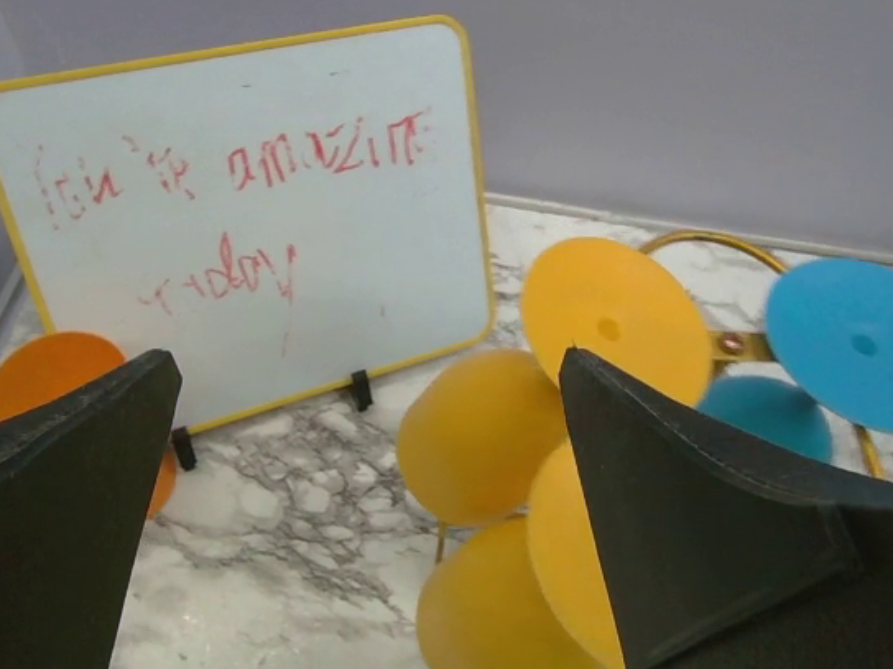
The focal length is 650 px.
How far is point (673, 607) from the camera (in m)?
0.091
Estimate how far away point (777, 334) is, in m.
0.237
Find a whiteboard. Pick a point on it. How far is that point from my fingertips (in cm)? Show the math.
Where the fingertips would meet: pixel (369, 364), depth ≈ 14.9 cm
Whiteboard: pixel (259, 209), depth ≈ 47.9 cm
Forward = object depth - fingertip depth = 47.9 - 14.9 = 33.0 cm
Right of the fingertips ≈ -9.7 cm
Down from the fingertips ≈ -7.3 cm
Straight-line distance = √(forward² + right² + down²) = √(33.0² + (-9.7)² + (-7.3)²) = 35.2 cm
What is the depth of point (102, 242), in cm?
44.7
